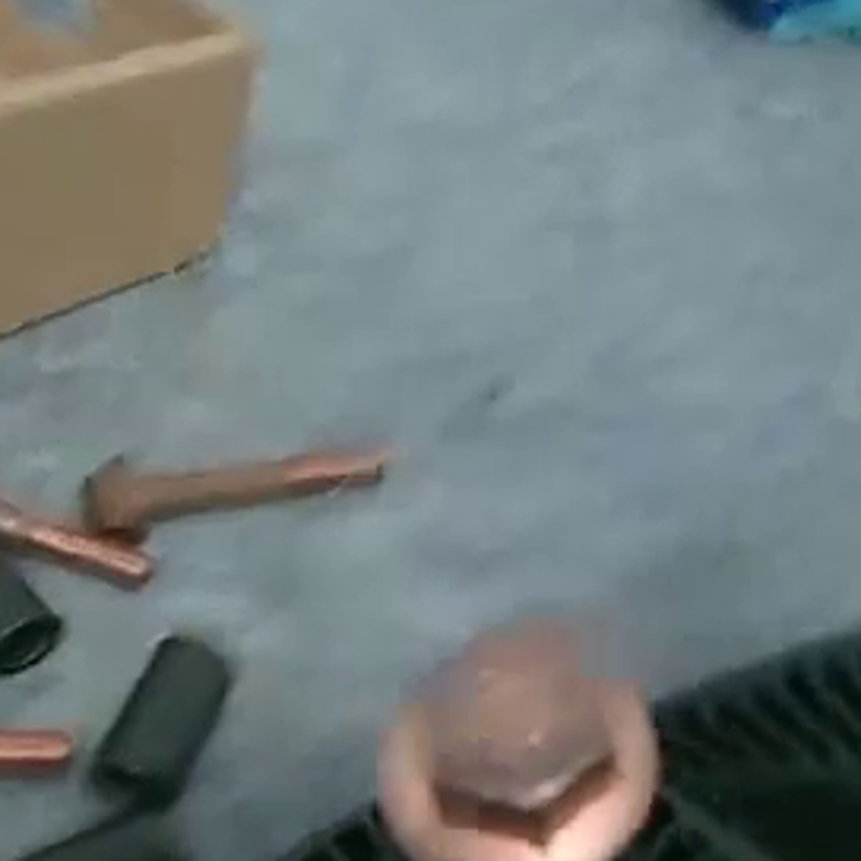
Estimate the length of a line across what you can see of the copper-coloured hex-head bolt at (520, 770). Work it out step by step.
True span ≈ 1.9 cm
Edges: (430, 680), (609, 859)
Apparent span = √((609 − 430)² + (859 − 680)²) = 253 px
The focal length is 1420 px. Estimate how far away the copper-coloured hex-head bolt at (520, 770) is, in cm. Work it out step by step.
Depth = focal length × true span ÷ apparent span = 1420 × 1.9 ÷ 253 = 10.7 cm
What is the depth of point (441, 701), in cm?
10.8
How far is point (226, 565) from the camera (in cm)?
33.6
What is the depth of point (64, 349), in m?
0.36
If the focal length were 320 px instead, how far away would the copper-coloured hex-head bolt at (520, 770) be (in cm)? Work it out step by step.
Depth = focal length × true span ÷ apparent span = 320 × 1.9 ÷ 253 = 2.4 cm
